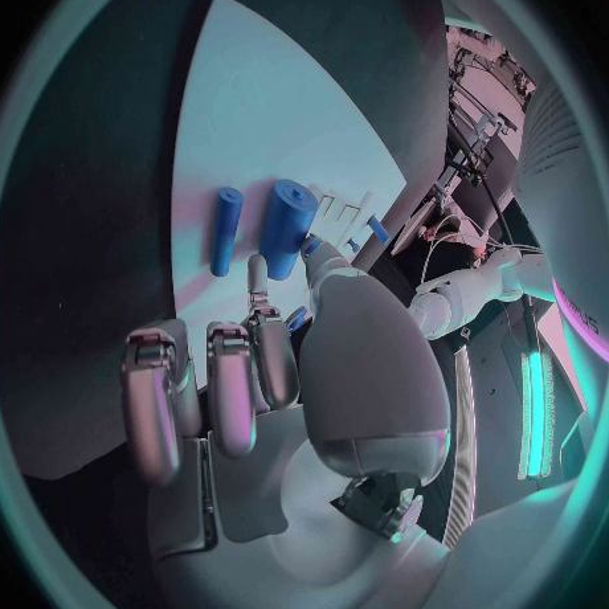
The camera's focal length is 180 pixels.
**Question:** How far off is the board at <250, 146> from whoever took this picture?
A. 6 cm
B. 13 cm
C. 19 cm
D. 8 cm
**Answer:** D

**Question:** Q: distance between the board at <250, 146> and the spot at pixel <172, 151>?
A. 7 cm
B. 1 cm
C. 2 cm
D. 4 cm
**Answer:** D

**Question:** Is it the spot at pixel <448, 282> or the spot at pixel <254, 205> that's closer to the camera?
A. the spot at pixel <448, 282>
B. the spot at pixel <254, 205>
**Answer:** B

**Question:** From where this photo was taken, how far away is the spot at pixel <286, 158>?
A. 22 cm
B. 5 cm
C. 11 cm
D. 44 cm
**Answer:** C

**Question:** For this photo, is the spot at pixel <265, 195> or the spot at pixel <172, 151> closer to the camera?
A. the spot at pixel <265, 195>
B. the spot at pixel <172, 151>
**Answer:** B

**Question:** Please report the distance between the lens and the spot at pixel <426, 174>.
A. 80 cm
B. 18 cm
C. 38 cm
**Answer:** C

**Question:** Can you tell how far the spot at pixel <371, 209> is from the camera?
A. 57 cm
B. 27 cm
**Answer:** B

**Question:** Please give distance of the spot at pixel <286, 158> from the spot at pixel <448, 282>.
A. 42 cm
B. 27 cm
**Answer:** A

